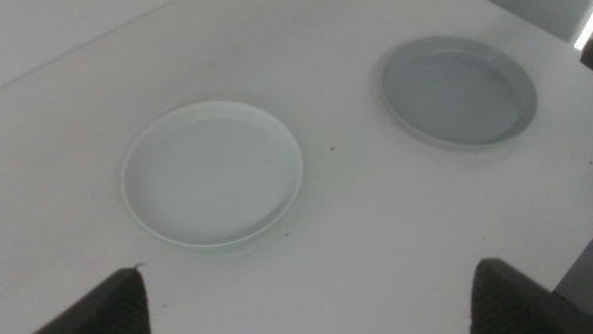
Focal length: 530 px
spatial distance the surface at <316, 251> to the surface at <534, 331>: 440 millimeters
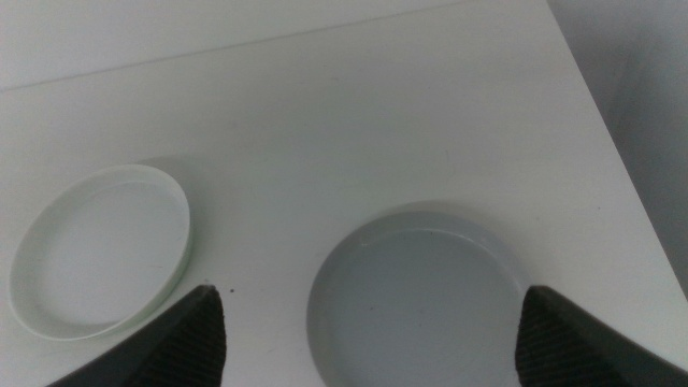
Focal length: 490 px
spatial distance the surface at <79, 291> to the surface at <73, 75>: 349 millimeters
